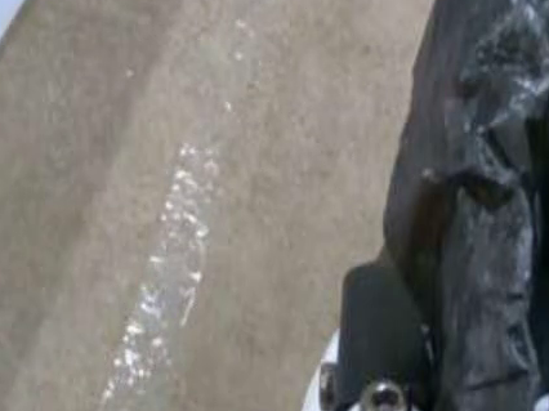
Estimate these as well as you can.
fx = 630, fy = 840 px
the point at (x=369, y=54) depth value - 74.6 cm
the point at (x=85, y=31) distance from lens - 73.2 cm
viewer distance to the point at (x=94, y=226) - 62.4 cm
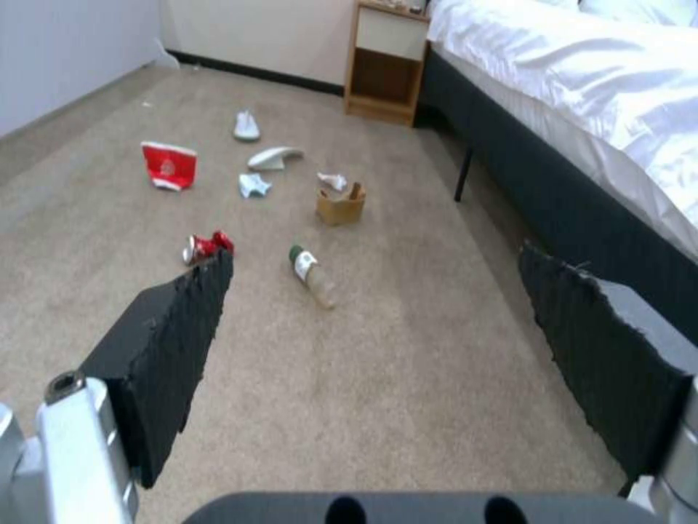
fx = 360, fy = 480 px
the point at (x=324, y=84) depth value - 228.6 cm
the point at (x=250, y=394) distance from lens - 66.4 cm
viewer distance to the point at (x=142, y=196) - 106.9 cm
